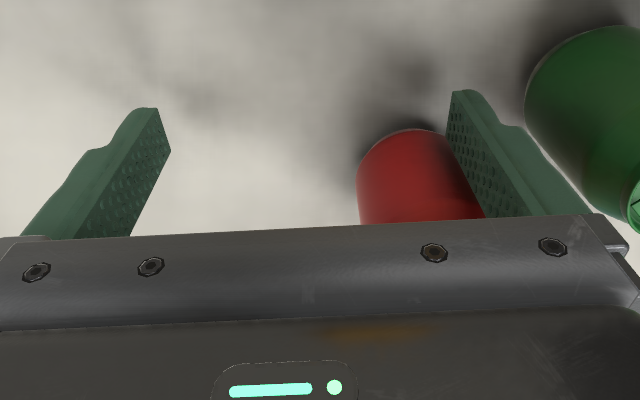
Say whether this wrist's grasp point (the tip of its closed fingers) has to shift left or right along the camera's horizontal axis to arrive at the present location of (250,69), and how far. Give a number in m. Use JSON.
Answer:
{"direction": "left", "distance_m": 0.023}

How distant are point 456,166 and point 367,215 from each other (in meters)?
0.039

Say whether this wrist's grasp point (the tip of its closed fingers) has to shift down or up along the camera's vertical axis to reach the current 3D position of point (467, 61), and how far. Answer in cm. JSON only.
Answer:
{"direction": "up", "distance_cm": 2.6}

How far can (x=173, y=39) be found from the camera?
0.526 feet

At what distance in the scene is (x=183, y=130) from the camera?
0.185 meters

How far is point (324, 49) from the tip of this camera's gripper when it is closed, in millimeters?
31

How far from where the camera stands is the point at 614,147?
0.395 feet

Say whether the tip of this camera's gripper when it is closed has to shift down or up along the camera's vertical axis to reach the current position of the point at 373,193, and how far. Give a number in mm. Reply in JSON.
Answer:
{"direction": "down", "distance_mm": 28}

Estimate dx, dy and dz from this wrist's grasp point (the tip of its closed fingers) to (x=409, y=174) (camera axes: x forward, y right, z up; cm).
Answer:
(-0.9, 3.9, -2.1)

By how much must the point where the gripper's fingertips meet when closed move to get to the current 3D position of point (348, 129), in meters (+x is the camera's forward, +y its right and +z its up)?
(0.026, 0.019, 0.001)

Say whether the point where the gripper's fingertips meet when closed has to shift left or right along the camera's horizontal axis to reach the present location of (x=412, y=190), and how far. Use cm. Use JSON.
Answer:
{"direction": "right", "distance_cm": 3.8}

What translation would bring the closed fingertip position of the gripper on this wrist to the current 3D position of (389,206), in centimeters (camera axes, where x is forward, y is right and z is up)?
(-1.5, 3.0, -3.3)

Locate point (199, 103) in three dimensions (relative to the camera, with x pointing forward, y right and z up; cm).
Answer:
(17.7, -5.2, 4.2)

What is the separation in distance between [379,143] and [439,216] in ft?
0.176

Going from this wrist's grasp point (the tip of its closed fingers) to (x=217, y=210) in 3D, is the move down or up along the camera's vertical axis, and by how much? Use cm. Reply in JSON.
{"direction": "down", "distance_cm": 3.6}

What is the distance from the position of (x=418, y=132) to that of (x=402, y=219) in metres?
0.050

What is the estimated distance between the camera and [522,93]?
17.7 centimetres

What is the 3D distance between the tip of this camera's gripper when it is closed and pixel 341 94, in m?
0.026

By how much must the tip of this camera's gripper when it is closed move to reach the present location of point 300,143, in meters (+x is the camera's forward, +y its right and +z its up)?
(0.030, -0.003, -0.004)

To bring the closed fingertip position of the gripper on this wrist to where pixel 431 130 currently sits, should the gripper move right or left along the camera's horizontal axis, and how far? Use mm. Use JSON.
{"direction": "right", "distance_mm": 57}
